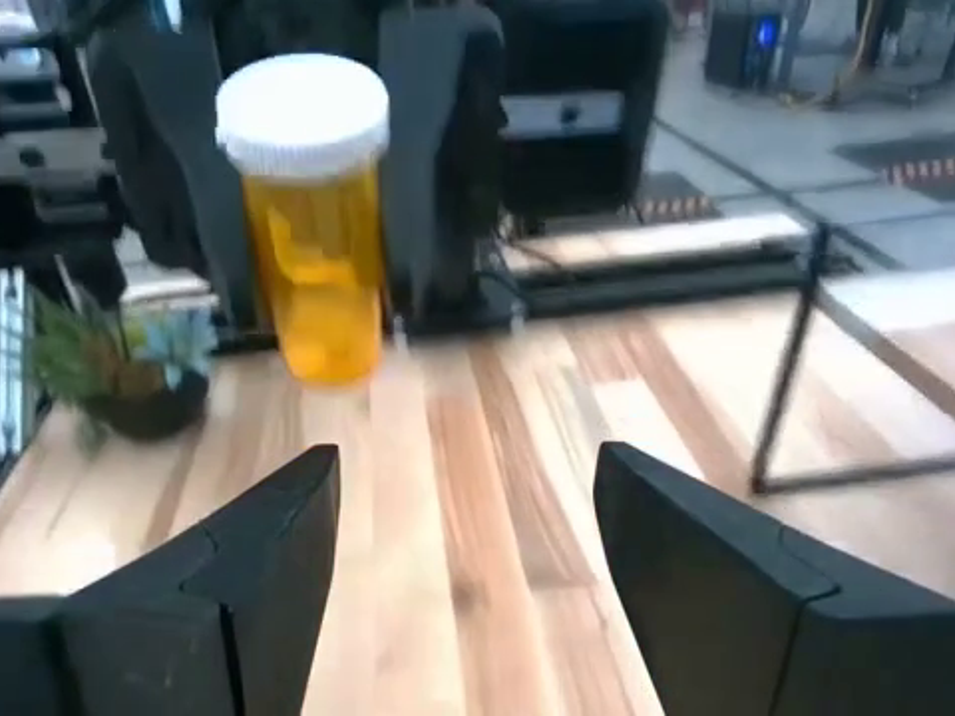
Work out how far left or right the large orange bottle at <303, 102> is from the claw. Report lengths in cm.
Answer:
left 2.8 cm
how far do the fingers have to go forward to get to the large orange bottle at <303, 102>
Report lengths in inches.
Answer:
approximately 0.5 in
